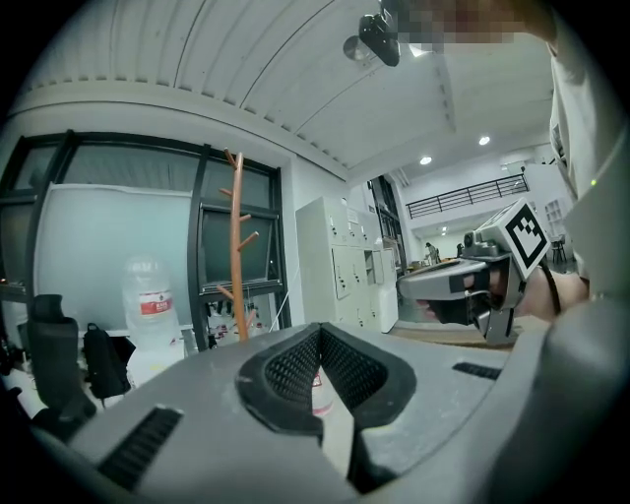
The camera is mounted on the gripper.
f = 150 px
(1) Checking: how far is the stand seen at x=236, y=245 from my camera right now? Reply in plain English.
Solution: That's 0.48 m.
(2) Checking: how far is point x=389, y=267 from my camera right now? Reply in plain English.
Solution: That's 1.71 m.
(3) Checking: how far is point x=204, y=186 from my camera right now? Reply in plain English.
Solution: That's 1.32 m.
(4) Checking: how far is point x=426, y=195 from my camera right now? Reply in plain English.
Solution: That's 5.88 m.
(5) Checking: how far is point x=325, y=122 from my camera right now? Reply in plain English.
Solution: That's 1.51 m.
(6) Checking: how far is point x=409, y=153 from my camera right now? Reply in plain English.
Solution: That's 1.76 m.
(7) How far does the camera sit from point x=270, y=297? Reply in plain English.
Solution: I'd estimate 1.96 m.
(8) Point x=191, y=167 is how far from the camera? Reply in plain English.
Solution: Looks like 1.17 m.
